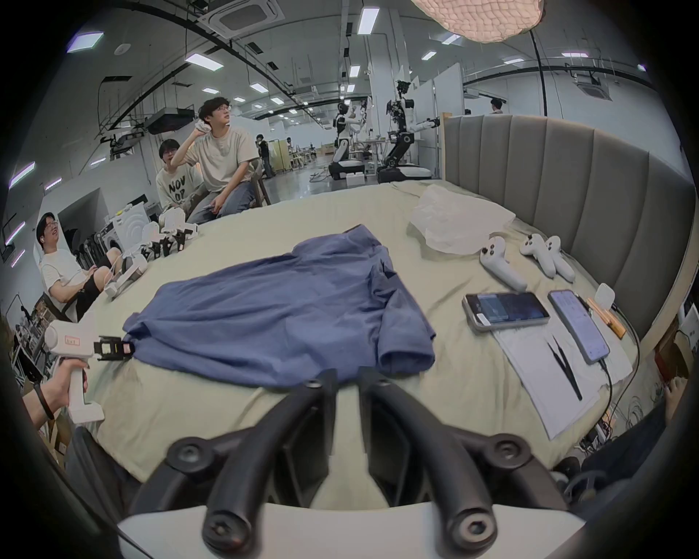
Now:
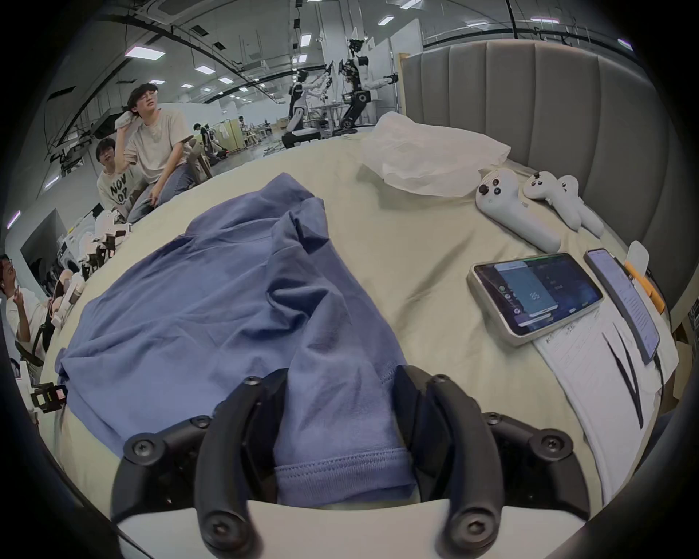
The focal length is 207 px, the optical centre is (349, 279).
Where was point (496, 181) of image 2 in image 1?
[492, 246]
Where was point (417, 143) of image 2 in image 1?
[448, 216]
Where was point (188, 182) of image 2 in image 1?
[249, 199]
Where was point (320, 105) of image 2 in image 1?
[366, 139]
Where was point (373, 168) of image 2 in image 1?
[418, 228]
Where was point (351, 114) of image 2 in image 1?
[395, 153]
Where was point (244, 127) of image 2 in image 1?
[291, 149]
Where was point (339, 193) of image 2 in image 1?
[396, 243]
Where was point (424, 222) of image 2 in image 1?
[445, 269]
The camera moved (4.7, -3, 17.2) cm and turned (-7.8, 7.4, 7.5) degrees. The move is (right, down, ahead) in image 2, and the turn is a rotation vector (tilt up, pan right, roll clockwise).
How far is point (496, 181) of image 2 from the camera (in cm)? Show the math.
Same point in image 1: (492, 246)
Lens distortion: too large to triangulate
Depth ≈ 19.3 cm
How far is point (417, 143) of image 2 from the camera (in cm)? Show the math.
Same point in image 1: (448, 216)
Lens distortion: too large to triangulate
Depth ≈ 24.1 cm
